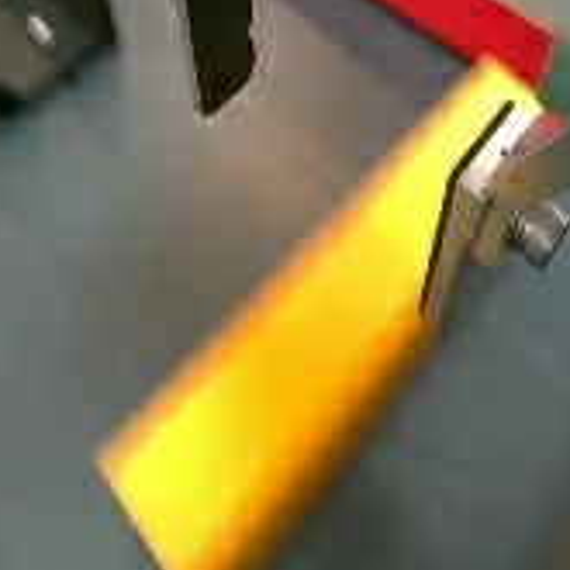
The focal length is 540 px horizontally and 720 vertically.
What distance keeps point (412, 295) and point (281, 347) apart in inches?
1.82

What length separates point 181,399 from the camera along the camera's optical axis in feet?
0.54

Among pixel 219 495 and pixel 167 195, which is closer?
pixel 219 495

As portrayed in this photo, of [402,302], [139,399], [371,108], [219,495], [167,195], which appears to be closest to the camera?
[219,495]

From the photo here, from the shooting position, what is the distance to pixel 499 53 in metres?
0.27

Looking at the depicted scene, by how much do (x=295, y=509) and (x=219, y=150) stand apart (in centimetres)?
14.2

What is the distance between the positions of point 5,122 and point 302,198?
0.15 meters

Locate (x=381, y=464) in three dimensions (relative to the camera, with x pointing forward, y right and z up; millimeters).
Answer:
(192, 35, -48)

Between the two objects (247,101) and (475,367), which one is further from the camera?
(247,101)

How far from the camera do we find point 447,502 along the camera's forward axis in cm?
18.6

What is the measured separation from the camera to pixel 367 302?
0.18m

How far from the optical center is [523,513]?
18.4 centimetres

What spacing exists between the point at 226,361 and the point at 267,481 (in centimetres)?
3.2

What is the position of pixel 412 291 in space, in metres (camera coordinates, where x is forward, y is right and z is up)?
(0.181, 0.043, -0.002)

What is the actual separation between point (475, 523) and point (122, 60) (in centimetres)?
24.4

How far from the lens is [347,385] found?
16.7 cm

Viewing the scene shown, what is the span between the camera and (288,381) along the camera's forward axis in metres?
0.17

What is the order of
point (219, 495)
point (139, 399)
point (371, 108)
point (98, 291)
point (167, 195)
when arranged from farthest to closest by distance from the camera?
point (371, 108) > point (167, 195) > point (98, 291) > point (139, 399) > point (219, 495)

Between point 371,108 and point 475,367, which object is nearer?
point 475,367

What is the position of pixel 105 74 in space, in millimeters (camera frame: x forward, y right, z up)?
(289, -96, 84)

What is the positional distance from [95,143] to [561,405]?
22.5 cm

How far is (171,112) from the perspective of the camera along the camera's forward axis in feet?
0.90

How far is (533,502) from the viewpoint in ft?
0.61
